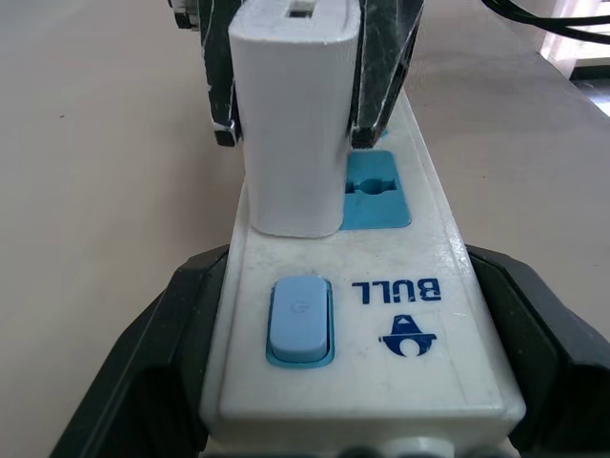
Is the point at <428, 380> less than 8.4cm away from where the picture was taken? yep
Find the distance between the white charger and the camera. about 6.8cm
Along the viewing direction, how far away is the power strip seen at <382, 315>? about 7.7cm
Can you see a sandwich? nope
